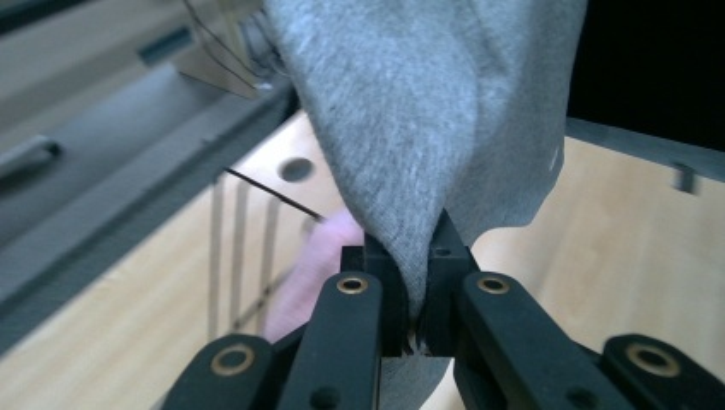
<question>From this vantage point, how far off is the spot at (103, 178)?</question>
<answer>55.8 inches.</answer>
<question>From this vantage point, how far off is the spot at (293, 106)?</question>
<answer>59.1 inches.</answer>
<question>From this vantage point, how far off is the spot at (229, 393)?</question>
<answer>2.0 inches.</answer>
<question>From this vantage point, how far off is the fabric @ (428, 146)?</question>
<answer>3.3 inches.</answer>
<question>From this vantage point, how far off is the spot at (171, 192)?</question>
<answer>53.1 inches.</answer>
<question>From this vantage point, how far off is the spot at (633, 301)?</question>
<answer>14.3 inches.</answer>
